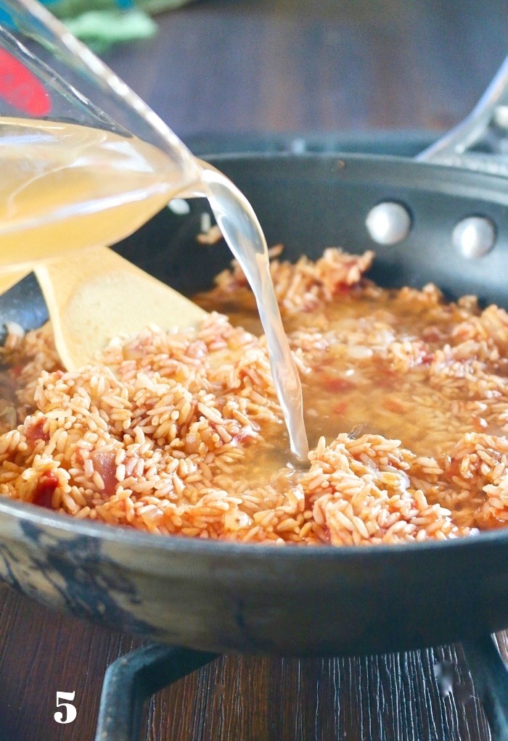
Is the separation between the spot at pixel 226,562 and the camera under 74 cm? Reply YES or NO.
YES
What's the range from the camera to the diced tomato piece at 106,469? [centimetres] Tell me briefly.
39.8 cm or so.
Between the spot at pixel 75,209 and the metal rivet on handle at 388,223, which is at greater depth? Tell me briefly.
I'd go with the metal rivet on handle at 388,223.
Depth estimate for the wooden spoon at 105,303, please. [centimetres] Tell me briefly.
I'd say 48.0 cm.
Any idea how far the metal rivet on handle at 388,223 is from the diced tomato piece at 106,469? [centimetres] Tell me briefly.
Around 18.7 cm.
